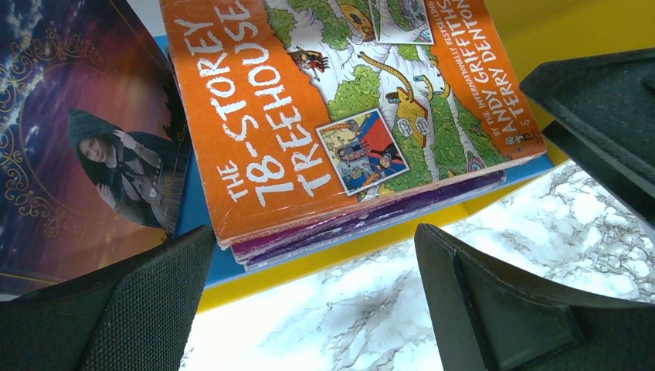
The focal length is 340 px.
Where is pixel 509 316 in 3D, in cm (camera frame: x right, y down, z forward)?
(4.0, 2.9, 7.5)

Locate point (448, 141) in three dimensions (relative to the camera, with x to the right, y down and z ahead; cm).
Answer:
(6.5, -2.7, 18.5)

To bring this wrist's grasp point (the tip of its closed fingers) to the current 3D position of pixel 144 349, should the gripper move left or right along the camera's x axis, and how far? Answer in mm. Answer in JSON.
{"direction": "left", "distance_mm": 45}

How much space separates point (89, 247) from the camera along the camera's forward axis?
0.468 feet

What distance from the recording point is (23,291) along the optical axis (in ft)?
0.38

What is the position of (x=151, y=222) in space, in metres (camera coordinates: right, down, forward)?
(-0.098, 0.018, 0.182)

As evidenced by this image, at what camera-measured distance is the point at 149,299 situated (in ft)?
0.31

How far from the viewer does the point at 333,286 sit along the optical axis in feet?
1.16

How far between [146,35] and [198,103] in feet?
0.23

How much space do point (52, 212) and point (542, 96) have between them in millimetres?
191

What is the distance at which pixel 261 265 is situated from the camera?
0.656 ft

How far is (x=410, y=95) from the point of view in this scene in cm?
18.7

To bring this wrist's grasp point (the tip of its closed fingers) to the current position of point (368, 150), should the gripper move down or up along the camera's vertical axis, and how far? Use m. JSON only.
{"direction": "up", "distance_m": 0.039}

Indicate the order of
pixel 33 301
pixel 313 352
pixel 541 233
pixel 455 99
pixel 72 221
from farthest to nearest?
pixel 541 233, pixel 313 352, pixel 455 99, pixel 72 221, pixel 33 301

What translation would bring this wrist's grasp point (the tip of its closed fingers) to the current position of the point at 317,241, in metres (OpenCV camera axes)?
(0.000, 0.012, 0.051)

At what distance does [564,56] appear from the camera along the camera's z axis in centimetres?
25.8

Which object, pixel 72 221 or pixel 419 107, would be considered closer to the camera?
pixel 72 221

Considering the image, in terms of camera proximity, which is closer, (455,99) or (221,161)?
(221,161)

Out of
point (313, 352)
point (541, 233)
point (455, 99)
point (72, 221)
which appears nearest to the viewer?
point (72, 221)

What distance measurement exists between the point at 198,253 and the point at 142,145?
86 mm

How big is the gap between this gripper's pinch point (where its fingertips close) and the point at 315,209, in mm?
13

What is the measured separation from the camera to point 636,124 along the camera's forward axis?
0.11 meters

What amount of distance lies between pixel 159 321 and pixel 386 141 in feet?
0.42

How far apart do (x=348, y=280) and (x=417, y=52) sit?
0.800 feet

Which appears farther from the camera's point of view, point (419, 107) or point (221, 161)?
point (419, 107)

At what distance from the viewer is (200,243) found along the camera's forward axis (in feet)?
0.43

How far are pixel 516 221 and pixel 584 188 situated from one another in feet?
0.45
